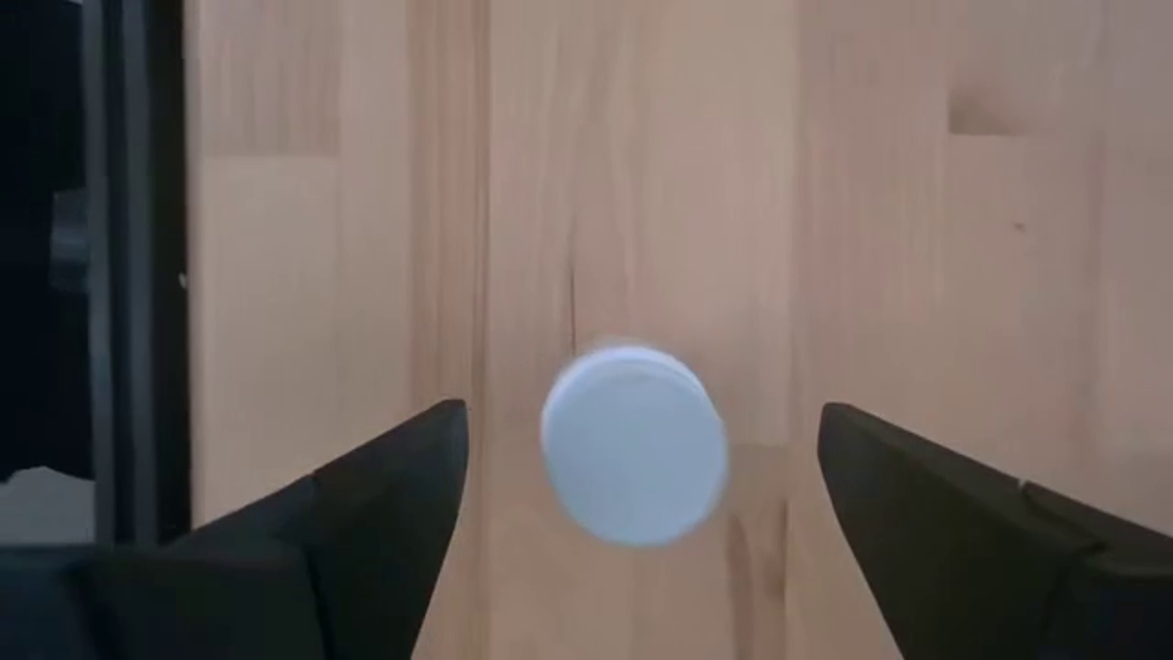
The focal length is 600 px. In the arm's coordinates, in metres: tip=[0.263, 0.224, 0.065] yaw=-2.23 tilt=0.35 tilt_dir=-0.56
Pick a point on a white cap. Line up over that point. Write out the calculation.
White cap: pixel (633, 429)
Where the gripper would land: (640, 421)
Offset right in the picture ≈ -0.002 m
Offset up in the picture ≈ -0.001 m
Picture right, in the arm's axes = (cos(yaw), sin(yaw)) = (cos(-2.23), sin(-2.23)) = (-0.612, -0.790)
Picture up, in the arm's axes = (-sin(yaw), cos(yaw)) = (0.790, -0.612)
Move = offset right × picture right + offset up × picture up = -0.002 × (-0.612, -0.790) + (-0.001) × (0.790, -0.612) = (0.000, 0.002) m
Goal = tip + move = (0.263, 0.224) + (0.000, 0.002) = (0.263, 0.226) m
Length of the move = √(0.000² + 0.002²) = 0.002 m
Lined up before the move (within 0.02 m)? 0.002 < 0.02, so yes
